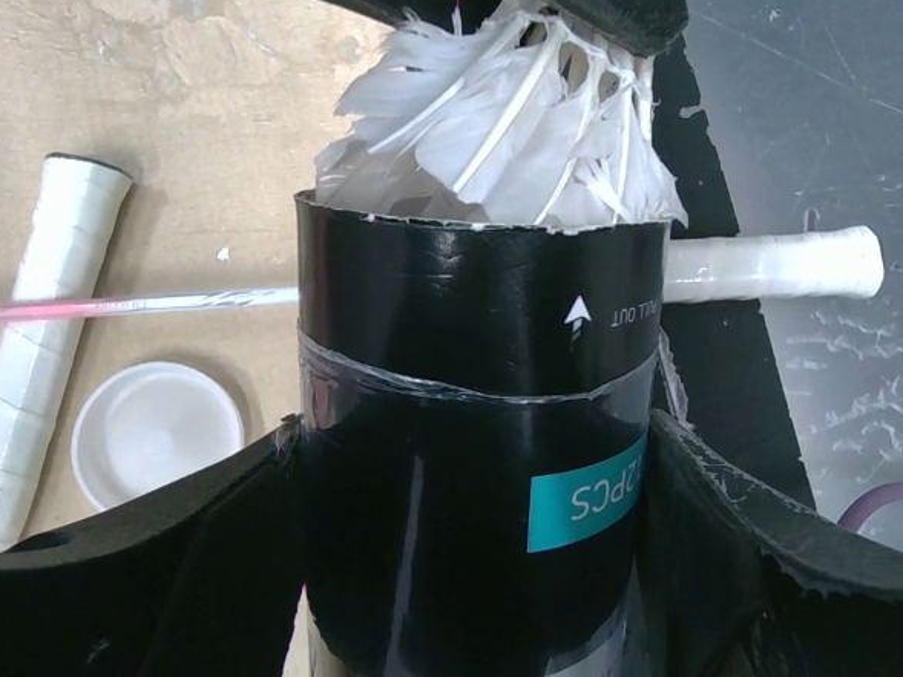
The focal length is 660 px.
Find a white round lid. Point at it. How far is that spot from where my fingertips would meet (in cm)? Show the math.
Where the fingertips would meet: at (491, 427), depth ≈ 14.8 cm
White round lid: at (155, 432), depth ≈ 26.9 cm
Ahead = object depth - fingertip depth = 26.9 - 14.8 = 12.1 cm
Right of the fingertips ≈ -14.5 cm
Down from the fingertips ≈ 2.3 cm
Total distance = √(ahead² + right² + down²) = √(12.1² + (-14.5)² + 2.3²) = 19.0 cm
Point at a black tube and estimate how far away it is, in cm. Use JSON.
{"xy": [479, 386], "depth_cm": 9.3}
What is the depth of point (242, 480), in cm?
10.1
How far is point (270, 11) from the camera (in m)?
0.300
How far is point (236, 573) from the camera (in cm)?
9.7
